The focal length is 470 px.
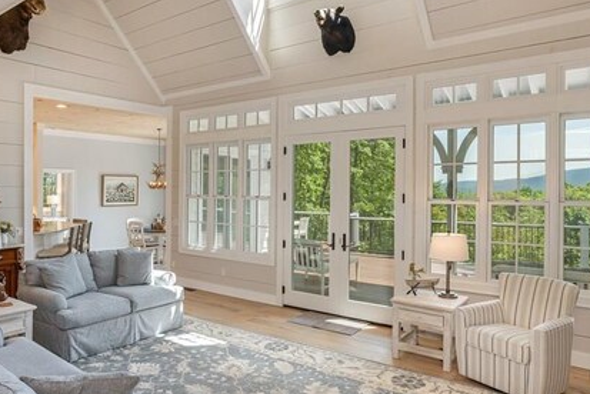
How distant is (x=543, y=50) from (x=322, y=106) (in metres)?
2.35

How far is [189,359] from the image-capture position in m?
4.09

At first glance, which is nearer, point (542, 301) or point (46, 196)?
point (542, 301)

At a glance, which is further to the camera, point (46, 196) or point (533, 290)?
point (46, 196)

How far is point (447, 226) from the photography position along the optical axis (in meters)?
5.04

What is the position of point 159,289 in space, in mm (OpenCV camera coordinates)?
(-1414, 951, 4748)

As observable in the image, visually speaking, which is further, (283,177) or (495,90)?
(283,177)

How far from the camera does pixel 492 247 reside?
15.8 ft

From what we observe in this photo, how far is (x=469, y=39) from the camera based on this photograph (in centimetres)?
479

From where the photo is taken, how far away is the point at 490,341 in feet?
12.3

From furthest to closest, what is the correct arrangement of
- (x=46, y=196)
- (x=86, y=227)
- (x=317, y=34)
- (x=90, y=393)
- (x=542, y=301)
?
(x=46, y=196), (x=86, y=227), (x=317, y=34), (x=542, y=301), (x=90, y=393)

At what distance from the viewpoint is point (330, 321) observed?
5.49m

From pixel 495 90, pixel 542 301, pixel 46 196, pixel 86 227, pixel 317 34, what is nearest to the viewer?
pixel 542 301

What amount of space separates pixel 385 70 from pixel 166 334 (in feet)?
12.1

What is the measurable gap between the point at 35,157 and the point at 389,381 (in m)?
7.54

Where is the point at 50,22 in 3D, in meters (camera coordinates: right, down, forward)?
(-3.08, -2.21, 5.50)

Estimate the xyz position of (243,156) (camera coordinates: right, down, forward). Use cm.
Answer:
(-74, -58, 649)

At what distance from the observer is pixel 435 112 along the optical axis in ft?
16.5

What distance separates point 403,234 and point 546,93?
190cm

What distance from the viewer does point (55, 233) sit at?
844cm

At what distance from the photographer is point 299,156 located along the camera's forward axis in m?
6.05

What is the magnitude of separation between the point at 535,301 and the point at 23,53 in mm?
5937

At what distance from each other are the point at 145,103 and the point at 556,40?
521 centimetres
